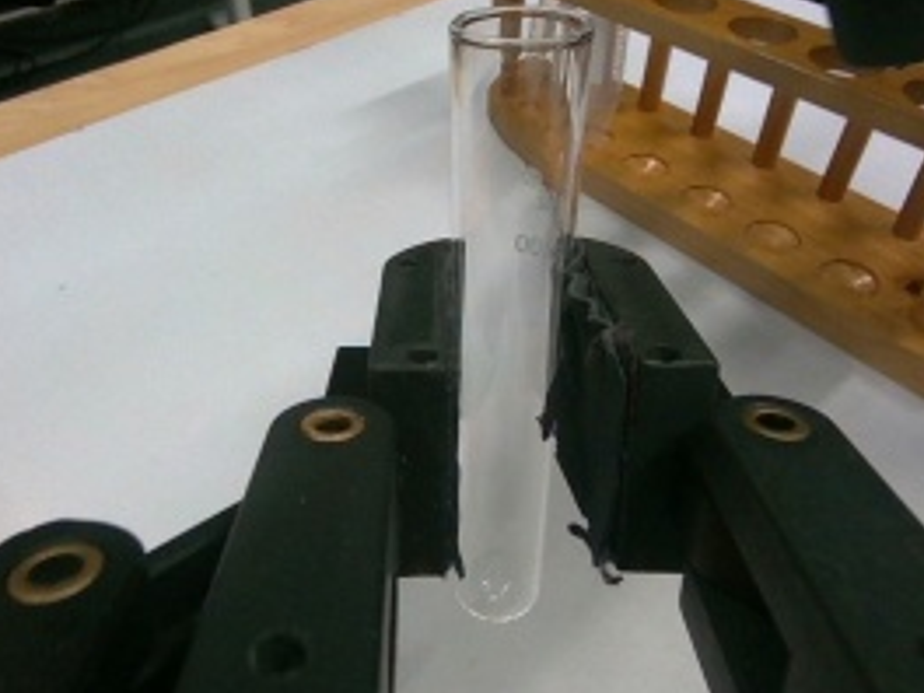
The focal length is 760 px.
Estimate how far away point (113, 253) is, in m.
0.301
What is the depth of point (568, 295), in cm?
8.9
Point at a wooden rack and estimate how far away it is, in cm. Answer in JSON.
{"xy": [908, 292], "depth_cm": 26.2}
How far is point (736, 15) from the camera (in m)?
0.258
